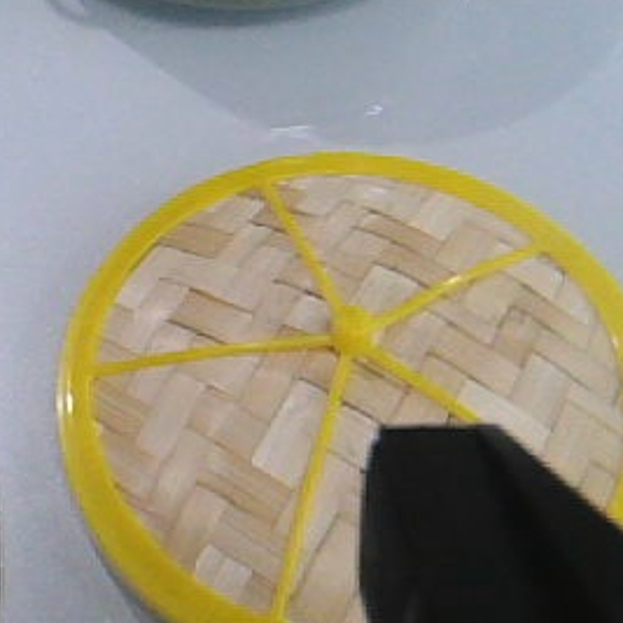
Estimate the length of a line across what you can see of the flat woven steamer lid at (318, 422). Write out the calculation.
Real span: about 22.2 cm
Endpoints: (103, 555), (592, 255)
Span in pixels = sqrt((592 - 103)^2 + (555 - 255)^2) = 574 px
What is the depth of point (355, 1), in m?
0.587
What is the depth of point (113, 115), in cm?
55.1
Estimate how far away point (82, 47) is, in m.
0.582
